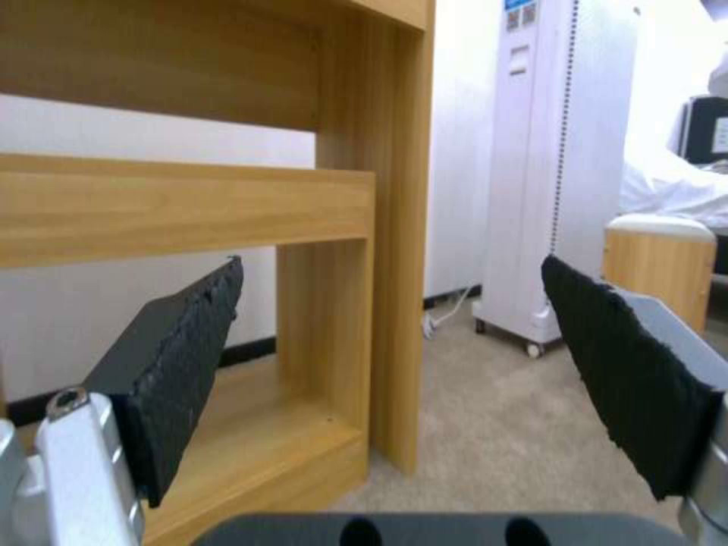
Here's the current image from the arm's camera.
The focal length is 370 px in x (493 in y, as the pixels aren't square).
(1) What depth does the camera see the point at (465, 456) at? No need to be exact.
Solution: 93 cm
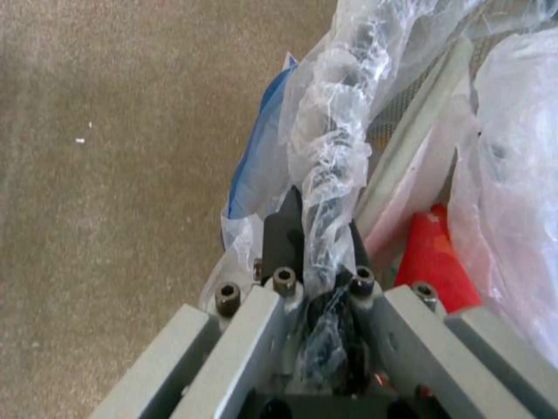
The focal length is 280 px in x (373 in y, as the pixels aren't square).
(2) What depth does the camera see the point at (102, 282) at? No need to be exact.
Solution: 37 cm
